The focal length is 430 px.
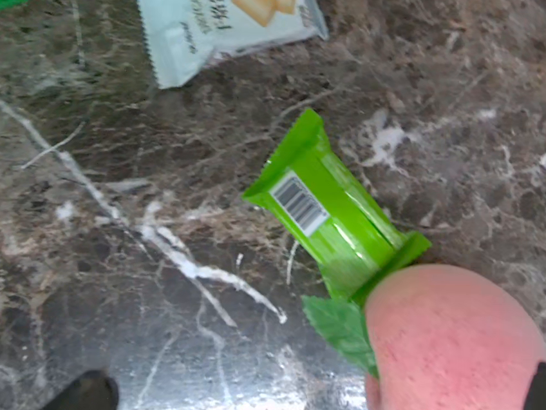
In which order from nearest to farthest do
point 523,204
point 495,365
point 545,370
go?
point 545,370
point 495,365
point 523,204

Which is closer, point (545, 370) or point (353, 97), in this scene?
point (545, 370)

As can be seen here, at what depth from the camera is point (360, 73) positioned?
0.698ft

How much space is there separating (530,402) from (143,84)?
0.200 meters

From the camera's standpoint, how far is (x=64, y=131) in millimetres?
225

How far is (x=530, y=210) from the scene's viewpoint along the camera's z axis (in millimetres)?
211

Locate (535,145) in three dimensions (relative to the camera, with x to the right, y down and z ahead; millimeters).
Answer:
(137, -29, 209)

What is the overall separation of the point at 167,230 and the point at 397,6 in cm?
15.8

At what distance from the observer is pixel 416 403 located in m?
0.155

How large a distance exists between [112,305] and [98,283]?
0.040 feet

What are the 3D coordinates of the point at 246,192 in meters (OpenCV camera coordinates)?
(-0.012, -0.007, 0.215)

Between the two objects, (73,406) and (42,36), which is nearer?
(73,406)

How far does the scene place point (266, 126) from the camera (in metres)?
0.218

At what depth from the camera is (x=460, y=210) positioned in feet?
0.702

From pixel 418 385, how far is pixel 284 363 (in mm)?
85

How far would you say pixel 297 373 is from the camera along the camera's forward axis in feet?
0.738

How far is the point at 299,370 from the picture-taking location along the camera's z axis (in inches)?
8.85

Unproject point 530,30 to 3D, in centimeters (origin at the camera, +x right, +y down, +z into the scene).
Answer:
(13.7, -8.6, 20.5)

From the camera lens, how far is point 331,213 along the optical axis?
20.2cm

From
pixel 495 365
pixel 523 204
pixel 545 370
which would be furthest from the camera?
pixel 523 204

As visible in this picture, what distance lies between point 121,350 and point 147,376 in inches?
0.68

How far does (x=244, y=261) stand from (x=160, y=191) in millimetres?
53
